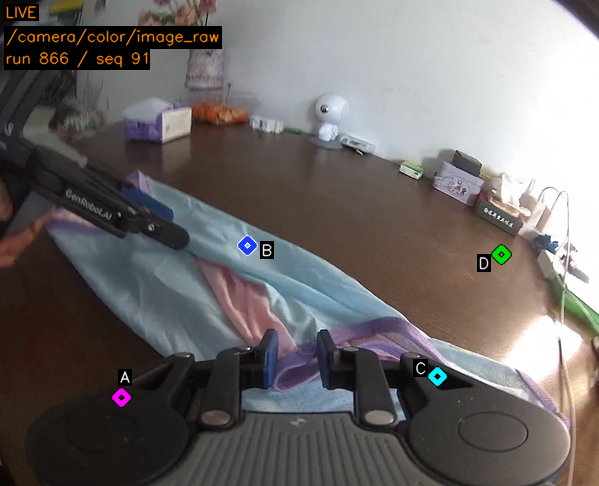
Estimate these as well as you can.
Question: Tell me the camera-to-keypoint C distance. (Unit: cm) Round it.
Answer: 8

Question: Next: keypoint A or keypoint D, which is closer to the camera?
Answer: keypoint A

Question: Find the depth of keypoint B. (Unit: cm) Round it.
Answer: 25

